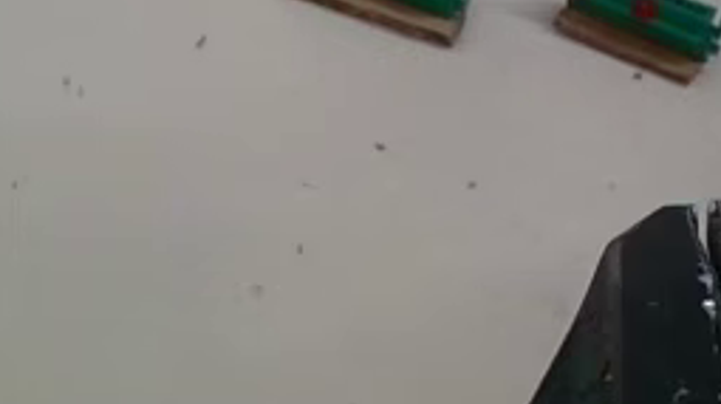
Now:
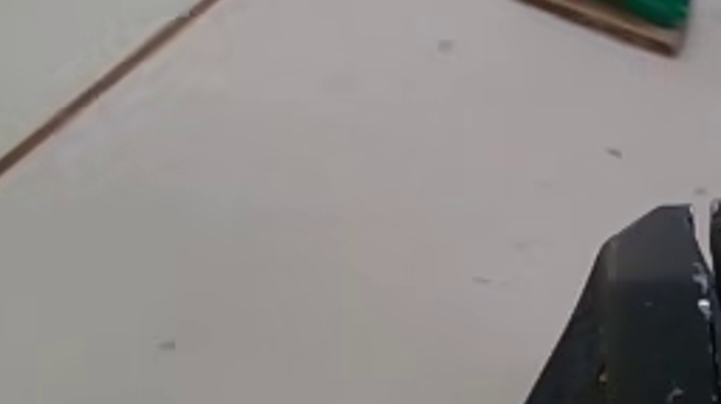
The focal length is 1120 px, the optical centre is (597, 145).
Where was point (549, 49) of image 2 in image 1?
[315, 42]
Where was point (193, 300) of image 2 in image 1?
out of view
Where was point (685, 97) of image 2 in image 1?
[464, 89]
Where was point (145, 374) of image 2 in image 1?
out of view
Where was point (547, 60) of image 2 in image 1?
[311, 54]
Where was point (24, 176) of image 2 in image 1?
out of view
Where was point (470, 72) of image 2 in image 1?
[225, 68]
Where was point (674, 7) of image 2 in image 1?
out of view
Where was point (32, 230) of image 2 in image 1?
out of view
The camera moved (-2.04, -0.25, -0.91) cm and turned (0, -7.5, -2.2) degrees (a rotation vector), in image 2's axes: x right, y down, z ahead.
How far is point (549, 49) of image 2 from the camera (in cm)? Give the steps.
Match in image 1: (315, 42)
Lens distortion: small
Without the rotation = (315, 42) rotated by (0, 7.5, 2.2) degrees = (471, 37)
Disparity in x = 471 - 549 = -78 px
Pixels from centre = 471 - 597 = -126 px
Depth = (focal length * move right - pixels from centre * move ahead) / disparity = (1120 * (-2.04) - (-126) * (-0.91)) / (-78) = (-2284.8 - 114.66) / (-78) = -2399.46 / (-78) = 30.8 cm
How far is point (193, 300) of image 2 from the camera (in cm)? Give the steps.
Match in image 1: out of view, so can't triangulate
Estimated depth: about 21.4 cm
